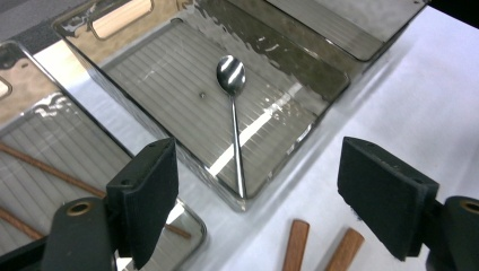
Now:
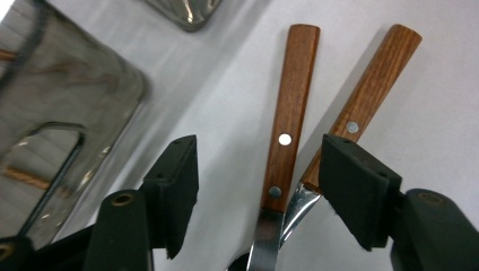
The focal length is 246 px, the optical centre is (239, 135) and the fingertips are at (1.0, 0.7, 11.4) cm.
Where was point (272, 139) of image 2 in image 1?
out of view
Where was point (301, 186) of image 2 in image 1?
out of view
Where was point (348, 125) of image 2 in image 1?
out of view
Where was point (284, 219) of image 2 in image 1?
out of view
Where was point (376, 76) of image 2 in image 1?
[340, 258]
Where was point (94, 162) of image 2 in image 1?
out of view
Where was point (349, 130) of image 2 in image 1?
out of view
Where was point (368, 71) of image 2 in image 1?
[335, 254]
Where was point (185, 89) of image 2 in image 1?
[230, 246]
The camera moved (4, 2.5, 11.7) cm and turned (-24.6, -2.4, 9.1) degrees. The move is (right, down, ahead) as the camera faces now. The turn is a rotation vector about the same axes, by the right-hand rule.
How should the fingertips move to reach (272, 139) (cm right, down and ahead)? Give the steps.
Match in image 1: out of view, so can't triangulate
Depth by eye: about 12.7 cm
Right of the camera = (x - centre x) * depth / focal length = (272 - 239) * 12.7 / 246 = 1.7 cm
Down from the camera = (y - centre y) * depth / focal length = (139 - 135) * 12.7 / 246 = 0.2 cm
Offset = (right, down, depth) - fingertips = (1.7, 0.2, 12.7) - (1.0, 0.7, 11.4) = (0.7, -0.5, 1.3) cm
Between the fingers? maybe
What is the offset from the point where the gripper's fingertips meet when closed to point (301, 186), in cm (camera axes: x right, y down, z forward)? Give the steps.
Match in image 1: out of view, so can't triangulate
Depth by eye: about 12.7 cm
Right of the camera = (x - centre x) * depth / focal length = (301 - 239) * 12.7 / 246 = 3.2 cm
Down from the camera = (y - centre y) * depth / focal length = (186 - 135) * 12.7 / 246 = 2.6 cm
Offset = (right, down, depth) - fingertips = (3.2, 2.6, 12.7) - (1.0, 0.7, 11.4) = (2.2, 1.9, 1.3) cm
Between the fingers? no
